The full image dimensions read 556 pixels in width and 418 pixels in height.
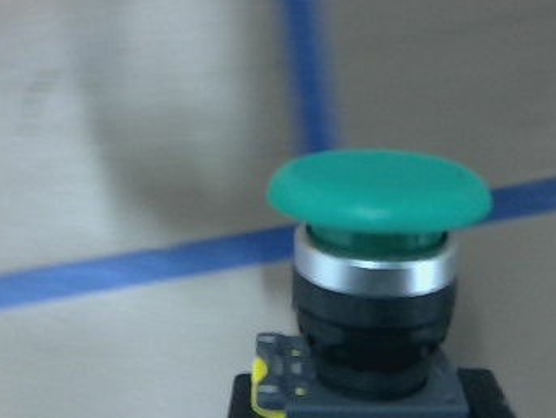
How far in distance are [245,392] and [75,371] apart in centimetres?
10.8

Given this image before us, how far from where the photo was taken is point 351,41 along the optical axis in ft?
0.714

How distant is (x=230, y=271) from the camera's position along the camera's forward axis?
23.5 centimetres

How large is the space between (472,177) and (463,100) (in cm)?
9.8

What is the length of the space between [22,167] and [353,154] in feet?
0.395

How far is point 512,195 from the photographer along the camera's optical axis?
0.757 ft

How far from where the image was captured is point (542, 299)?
24.0 cm

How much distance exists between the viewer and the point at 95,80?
0.715ft

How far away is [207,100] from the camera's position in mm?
221

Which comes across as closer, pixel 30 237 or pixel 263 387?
pixel 263 387

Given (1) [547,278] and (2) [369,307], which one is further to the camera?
(1) [547,278]

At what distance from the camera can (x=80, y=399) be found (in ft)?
0.798

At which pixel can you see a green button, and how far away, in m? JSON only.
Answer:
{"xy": [377, 196], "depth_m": 0.122}

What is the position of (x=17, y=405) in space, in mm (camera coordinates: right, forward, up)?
(-81, 243, -60)

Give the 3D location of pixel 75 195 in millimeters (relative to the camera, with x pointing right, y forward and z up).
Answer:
(-60, 226, 4)

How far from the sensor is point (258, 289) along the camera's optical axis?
237 millimetres

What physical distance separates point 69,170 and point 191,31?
0.055 m
